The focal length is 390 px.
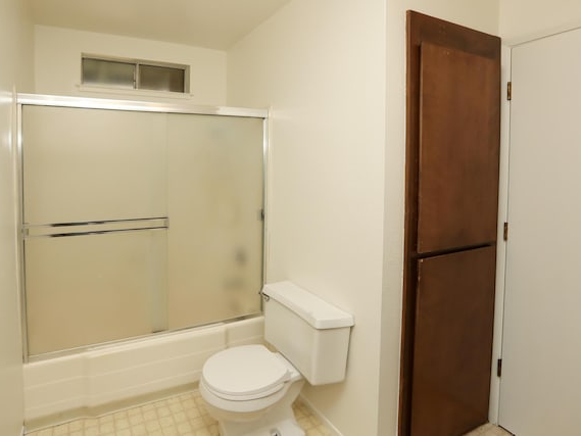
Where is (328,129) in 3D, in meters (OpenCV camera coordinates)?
(0.19, -0.45, 2.00)

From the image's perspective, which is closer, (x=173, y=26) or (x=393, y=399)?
(x=393, y=399)

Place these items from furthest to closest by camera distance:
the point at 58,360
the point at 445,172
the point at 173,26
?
1. the point at 173,26
2. the point at 58,360
3. the point at 445,172

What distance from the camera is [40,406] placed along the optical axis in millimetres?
2046

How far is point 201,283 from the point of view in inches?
101

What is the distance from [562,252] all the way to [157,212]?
214 centimetres

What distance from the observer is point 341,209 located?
6.32 feet

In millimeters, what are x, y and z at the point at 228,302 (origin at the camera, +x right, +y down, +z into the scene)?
(-422, 574, 2642)

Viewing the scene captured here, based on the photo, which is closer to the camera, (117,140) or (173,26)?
(117,140)

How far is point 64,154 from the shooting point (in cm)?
211

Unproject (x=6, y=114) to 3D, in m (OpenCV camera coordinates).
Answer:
(-1.30, -0.47, 1.78)

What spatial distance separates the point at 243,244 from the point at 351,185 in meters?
1.08

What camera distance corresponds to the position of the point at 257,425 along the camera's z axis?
198cm

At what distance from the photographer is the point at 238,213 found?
263 centimetres

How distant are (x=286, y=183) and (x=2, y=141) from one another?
1.45 m

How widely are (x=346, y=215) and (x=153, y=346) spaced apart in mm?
1403

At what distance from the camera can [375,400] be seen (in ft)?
5.78

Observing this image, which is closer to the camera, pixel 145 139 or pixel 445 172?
pixel 445 172

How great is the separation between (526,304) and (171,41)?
2.99 metres

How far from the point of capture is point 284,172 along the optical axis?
2.47m

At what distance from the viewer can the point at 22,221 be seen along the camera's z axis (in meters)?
2.03

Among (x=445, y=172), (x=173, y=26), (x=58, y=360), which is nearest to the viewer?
(x=445, y=172)

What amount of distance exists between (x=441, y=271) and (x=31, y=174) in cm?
213
